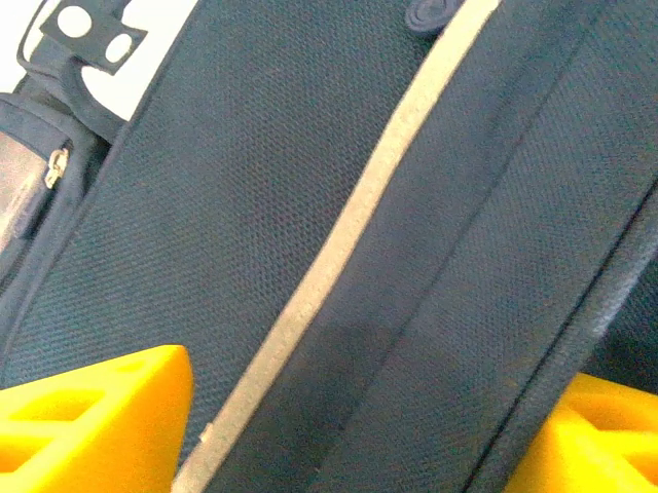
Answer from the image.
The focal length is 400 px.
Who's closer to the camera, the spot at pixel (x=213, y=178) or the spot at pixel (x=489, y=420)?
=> the spot at pixel (x=489, y=420)
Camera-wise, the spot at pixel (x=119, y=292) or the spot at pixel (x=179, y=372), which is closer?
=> the spot at pixel (x=179, y=372)
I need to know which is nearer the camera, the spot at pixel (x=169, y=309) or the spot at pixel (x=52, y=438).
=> the spot at pixel (x=52, y=438)
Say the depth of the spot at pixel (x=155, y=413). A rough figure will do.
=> around 3 inches
